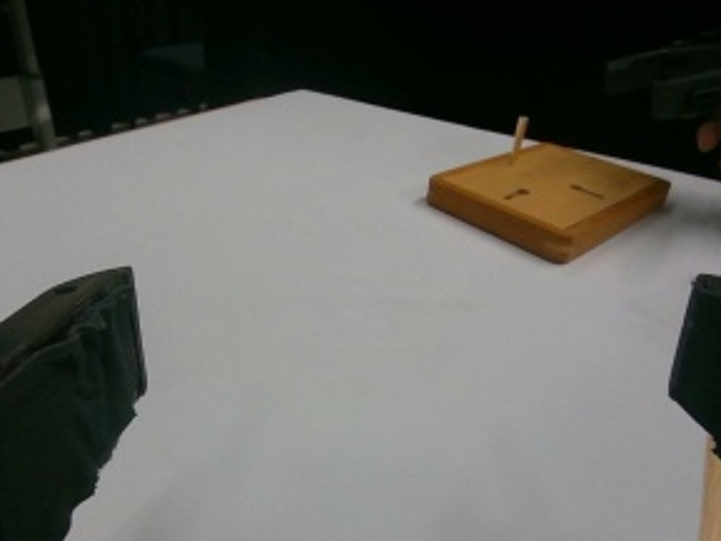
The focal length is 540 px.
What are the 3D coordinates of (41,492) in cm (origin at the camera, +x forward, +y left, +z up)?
(6.4, 3.8, -2.7)

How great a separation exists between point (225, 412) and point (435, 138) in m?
0.42

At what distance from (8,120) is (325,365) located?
125.0 cm

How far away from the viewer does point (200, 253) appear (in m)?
0.33

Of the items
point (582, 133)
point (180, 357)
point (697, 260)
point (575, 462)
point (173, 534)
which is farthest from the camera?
point (582, 133)

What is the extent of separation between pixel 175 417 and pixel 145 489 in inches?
1.35

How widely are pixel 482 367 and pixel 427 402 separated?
38mm

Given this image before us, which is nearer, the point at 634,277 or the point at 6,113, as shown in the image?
the point at 634,277

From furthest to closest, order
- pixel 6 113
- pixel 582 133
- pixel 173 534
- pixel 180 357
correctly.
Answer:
pixel 6 113, pixel 582 133, pixel 180 357, pixel 173 534

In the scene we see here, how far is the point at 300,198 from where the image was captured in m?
0.41

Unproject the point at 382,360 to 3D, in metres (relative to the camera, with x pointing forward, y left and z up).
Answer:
(0.255, -0.011, -0.042)

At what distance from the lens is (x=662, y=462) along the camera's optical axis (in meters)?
0.21

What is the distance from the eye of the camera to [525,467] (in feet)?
0.68

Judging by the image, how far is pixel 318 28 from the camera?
78.1cm

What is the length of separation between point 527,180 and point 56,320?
39.2 centimetres

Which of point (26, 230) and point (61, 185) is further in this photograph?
point (61, 185)

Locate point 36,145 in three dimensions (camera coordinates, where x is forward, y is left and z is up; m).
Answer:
(1.240, 0.750, 0.289)

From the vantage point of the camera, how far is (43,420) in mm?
65

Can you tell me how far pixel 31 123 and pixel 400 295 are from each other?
1.22 m

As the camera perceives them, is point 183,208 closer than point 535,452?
No

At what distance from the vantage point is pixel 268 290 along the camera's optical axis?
29.9 cm

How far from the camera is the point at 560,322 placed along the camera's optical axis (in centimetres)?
29.3

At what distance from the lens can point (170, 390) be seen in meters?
0.23
